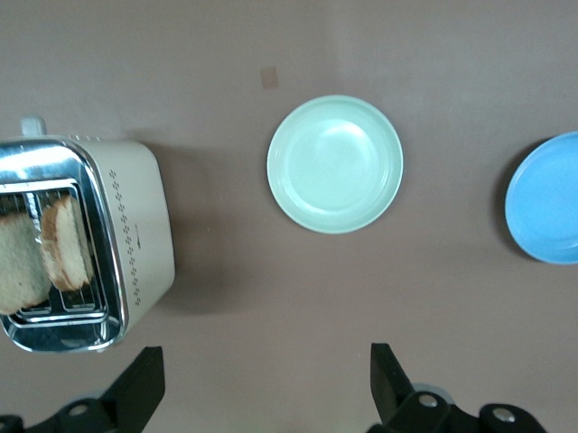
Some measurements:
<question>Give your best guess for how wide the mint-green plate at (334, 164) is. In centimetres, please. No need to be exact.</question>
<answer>20 centimetres</answer>
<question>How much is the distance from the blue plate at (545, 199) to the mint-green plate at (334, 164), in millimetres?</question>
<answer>328 millimetres</answer>
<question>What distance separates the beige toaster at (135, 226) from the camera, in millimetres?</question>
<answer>437 millimetres</answer>
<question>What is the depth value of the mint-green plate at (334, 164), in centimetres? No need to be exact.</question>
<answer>53 centimetres</answer>
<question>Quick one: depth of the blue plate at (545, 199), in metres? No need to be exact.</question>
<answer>0.53 metres</answer>
